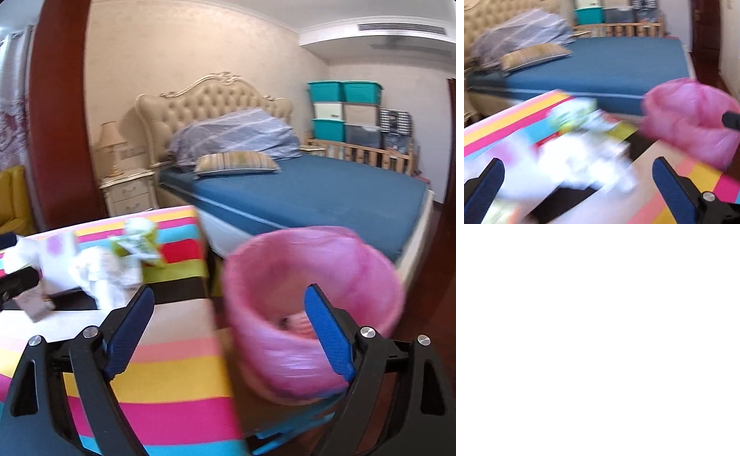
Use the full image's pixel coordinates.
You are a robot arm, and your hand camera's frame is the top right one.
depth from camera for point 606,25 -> Approximately 10.2 ft.
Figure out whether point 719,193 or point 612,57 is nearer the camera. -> Point 719,193.
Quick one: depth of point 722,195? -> Approximately 0.6 ft.
